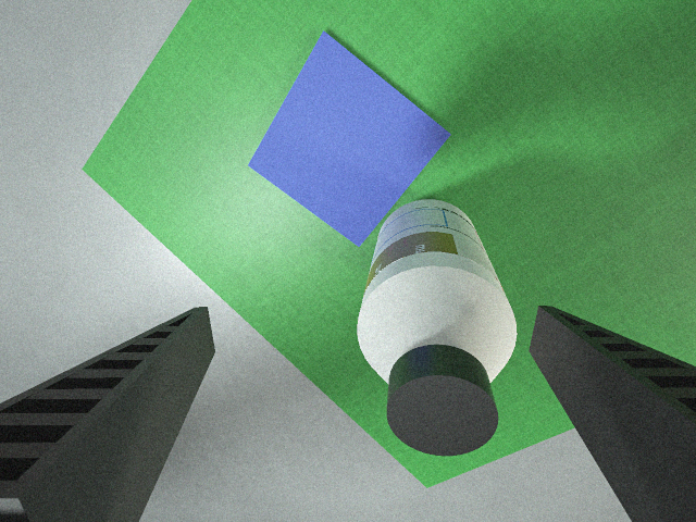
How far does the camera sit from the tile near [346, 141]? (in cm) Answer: Its depth is about 19.1 cm.
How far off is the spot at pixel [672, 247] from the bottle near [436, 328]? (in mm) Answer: 165 mm
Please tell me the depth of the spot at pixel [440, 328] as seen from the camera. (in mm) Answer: Close to 111 mm.
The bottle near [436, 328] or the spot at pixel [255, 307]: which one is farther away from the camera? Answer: That would be the spot at pixel [255, 307].
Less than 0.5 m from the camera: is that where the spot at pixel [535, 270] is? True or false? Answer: True
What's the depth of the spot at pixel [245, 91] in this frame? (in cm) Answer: The depth is 19.2 cm.
